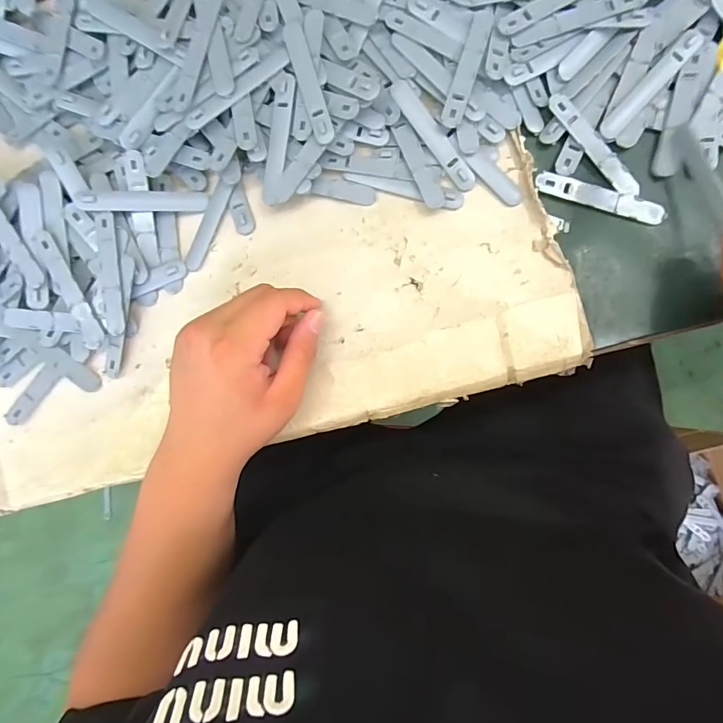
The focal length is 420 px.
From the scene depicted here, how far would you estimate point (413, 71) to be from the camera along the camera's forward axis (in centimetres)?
31.8

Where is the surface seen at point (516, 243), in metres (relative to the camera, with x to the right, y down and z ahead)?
(0.116, -0.088, 0.317)

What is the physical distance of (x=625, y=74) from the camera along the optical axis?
1.025ft

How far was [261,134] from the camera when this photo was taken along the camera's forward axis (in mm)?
317

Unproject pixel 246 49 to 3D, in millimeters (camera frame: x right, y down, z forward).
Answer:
(-85, -230, 312)

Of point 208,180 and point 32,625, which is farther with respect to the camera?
point 32,625

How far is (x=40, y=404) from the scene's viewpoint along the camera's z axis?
1.121 ft

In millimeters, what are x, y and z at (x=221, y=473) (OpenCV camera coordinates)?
(-96, 76, 289)

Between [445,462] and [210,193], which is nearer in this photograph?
[210,193]

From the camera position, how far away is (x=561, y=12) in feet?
1.02

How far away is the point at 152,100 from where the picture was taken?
318 mm

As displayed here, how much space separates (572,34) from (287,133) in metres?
0.22

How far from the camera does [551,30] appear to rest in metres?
0.31

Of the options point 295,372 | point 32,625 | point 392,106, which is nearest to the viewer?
point 295,372

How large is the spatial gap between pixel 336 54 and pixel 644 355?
1.335 feet

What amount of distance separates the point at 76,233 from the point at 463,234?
11.75 inches

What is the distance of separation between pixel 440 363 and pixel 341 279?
100mm

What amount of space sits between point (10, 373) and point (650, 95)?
0.54m

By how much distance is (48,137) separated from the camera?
343mm

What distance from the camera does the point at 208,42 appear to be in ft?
1.03

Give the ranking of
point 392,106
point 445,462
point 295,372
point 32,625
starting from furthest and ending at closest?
1. point 32,625
2. point 445,462
3. point 392,106
4. point 295,372

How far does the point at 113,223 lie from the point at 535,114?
1.089 ft
